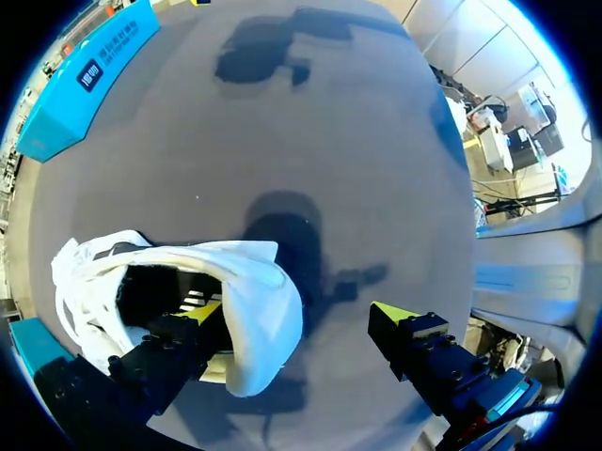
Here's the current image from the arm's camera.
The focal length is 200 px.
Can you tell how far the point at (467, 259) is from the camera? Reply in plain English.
19.9 centimetres or so.
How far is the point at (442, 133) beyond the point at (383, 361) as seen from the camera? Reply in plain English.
4.1 centimetres more distance.
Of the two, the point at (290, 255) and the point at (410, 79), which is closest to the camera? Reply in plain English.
The point at (290, 255) is closer.
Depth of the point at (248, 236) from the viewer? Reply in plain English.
Approximately 17.3 centimetres.
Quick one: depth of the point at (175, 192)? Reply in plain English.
Around 16.9 centimetres.
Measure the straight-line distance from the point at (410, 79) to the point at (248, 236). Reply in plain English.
Around 35.3 centimetres.
